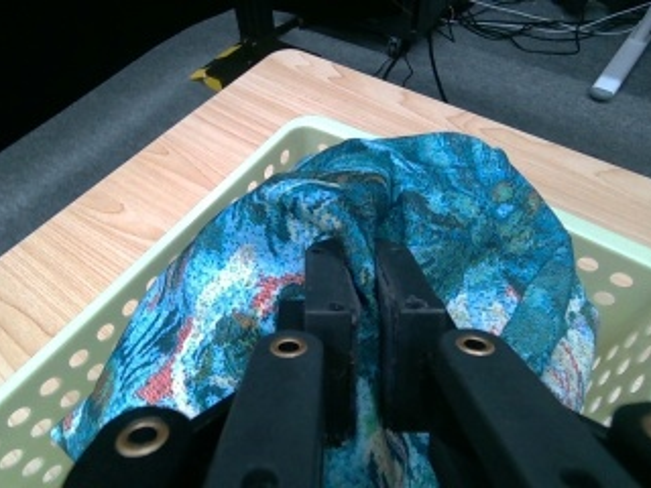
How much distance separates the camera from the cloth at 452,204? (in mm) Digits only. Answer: 145
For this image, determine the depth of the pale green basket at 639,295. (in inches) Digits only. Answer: 8.0
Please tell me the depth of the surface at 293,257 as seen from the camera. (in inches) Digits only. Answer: 4.2
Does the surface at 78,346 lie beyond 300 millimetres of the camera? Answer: No.
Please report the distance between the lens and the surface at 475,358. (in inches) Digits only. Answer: 2.6
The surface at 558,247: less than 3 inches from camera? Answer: No.
